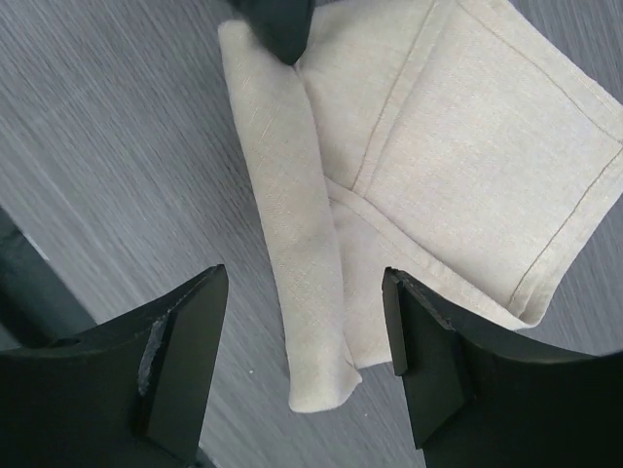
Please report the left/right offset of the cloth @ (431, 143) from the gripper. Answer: The TCP must translate sideways to align with the cloth @ (431, 143), by 7.7 cm right.
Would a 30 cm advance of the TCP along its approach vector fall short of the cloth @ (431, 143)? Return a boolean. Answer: false
